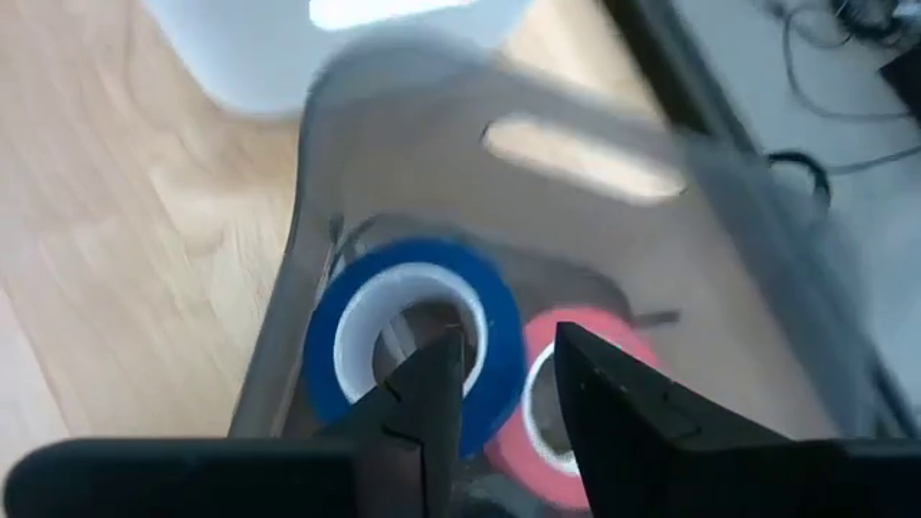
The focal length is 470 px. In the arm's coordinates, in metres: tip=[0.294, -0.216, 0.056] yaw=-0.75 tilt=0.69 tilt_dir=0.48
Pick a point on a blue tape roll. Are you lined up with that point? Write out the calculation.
Blue tape roll: at (420, 271)
Going straight down, the gripper lands at: (492, 346)
Gap right in the picture ~ -0.018 m
Gap up in the picture ~ 0.022 m
Picture right, in the arm's axes = (cos(yaw), sin(yaw)) = (cos(-0.75), sin(-0.75)) = (0.732, -0.682)
Picture up, in the arm's axes = (-sin(yaw), cos(yaw)) = (0.682, 0.732)
Move = gap right * picture right + gap up * picture up = -0.018 * (0.732, -0.682) + 0.022 * (0.682, 0.732) = (0.002, 0.028) m
Goal = tip + move = (0.294, -0.216) + (0.002, 0.028) = (0.296, -0.188) m
Length of the move = sqrt(0.002**2 + 0.028**2) = 0.028 m
Lined up (within 0.02 m)? 0.028 >= 0.02, so no
